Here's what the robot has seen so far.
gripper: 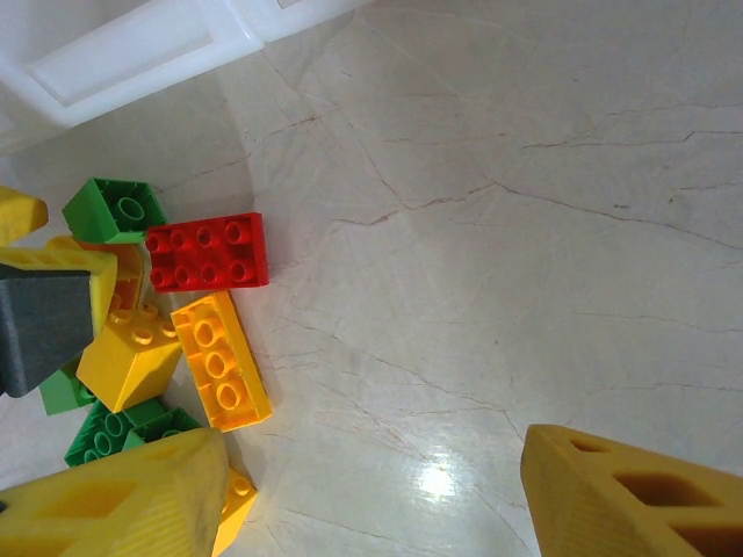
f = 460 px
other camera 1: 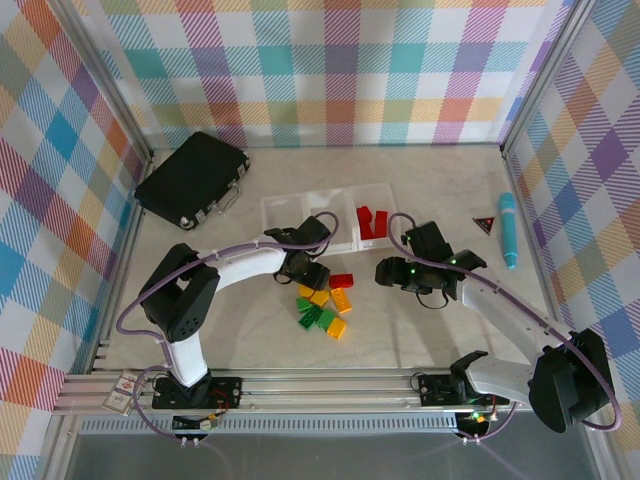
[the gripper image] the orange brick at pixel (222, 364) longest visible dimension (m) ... 0.065
